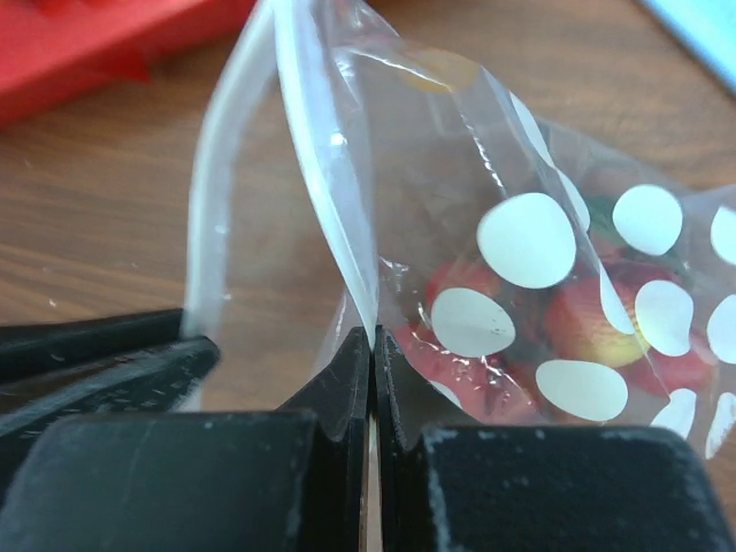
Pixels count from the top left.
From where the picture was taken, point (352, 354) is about 11.7 cm away.
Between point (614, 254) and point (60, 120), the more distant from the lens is point (60, 120).
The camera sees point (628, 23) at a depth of 21.8 cm.
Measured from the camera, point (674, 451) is 3.3 cm away.
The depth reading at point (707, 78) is 21.6 cm.
